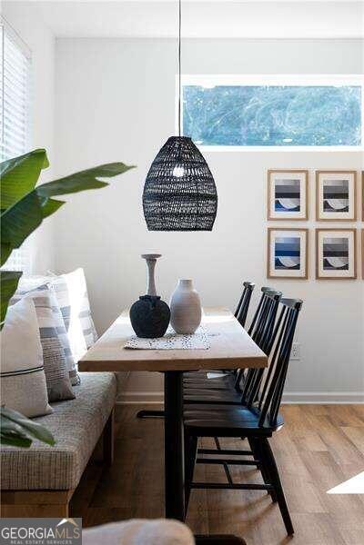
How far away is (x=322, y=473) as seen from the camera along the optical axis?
3252 mm

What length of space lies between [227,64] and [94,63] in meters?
1.01

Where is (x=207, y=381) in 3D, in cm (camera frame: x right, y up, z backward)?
(15, -62, -353)

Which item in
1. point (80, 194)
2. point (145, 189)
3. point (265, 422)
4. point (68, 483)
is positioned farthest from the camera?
point (80, 194)

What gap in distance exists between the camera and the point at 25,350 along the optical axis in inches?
93.1

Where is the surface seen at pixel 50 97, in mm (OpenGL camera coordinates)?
(-964, 1285, -4578)

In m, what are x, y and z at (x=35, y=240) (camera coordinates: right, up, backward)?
(-0.98, 0.22, -4.18)

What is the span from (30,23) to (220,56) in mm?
1435

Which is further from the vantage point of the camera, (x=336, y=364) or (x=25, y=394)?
(x=336, y=364)

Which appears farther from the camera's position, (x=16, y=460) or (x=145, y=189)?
(x=145, y=189)

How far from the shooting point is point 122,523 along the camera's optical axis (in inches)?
36.1

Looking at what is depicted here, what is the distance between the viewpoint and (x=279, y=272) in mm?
4711

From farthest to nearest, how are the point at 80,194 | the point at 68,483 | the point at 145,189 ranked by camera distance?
the point at 80,194 > the point at 145,189 > the point at 68,483

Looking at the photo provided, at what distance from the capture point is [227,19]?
432cm

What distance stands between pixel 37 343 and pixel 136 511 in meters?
0.91

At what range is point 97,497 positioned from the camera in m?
2.92

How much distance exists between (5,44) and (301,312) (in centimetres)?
279

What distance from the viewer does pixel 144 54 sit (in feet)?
15.5

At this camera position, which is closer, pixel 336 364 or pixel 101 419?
pixel 101 419

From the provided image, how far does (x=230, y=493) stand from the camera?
3.01 meters

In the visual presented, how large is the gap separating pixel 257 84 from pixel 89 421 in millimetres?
3193

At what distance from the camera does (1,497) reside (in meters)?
2.08

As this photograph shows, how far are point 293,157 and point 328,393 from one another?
5.95ft
